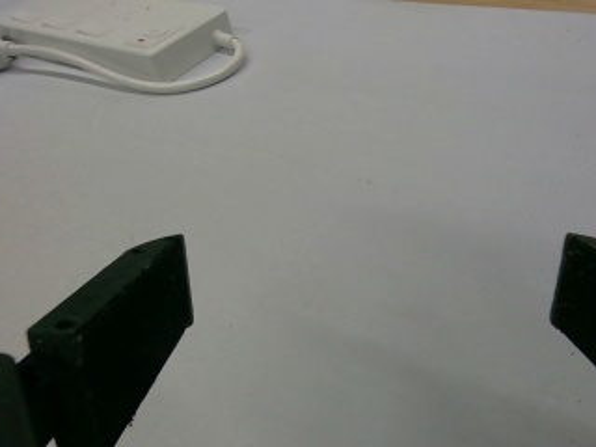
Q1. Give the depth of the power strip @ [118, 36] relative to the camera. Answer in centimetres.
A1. 31.2 centimetres

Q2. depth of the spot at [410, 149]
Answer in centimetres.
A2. 21.3 centimetres

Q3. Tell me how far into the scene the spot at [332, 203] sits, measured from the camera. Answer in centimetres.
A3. 19.4 centimetres

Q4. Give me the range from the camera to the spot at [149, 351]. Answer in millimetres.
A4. 78 millimetres

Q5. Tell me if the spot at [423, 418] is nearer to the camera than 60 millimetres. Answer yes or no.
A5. no

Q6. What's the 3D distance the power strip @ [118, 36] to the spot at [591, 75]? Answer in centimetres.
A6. 32.9 centimetres

